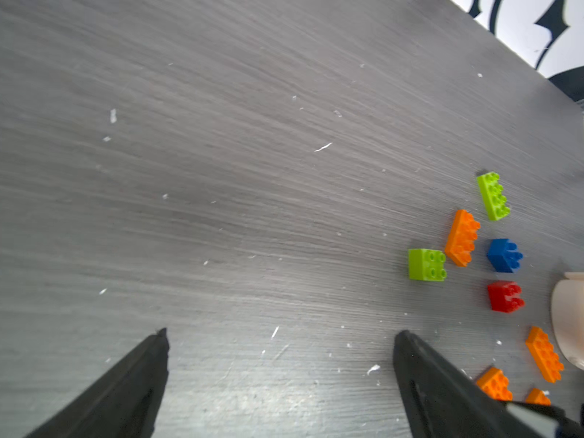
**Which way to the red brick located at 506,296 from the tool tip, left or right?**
It's right for the red brick located at 506,296.

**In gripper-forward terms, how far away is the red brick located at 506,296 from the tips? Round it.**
Around 17 cm to go.

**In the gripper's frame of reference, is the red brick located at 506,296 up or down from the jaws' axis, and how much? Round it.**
It's 15 cm down.

